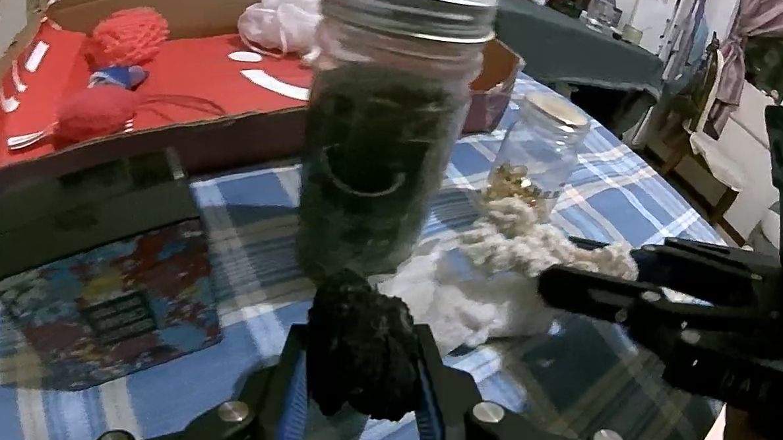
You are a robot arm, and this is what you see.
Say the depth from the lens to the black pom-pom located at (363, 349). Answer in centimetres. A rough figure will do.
approximately 10 centimetres
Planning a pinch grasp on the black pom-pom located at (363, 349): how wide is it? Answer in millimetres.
approximately 30 millimetres
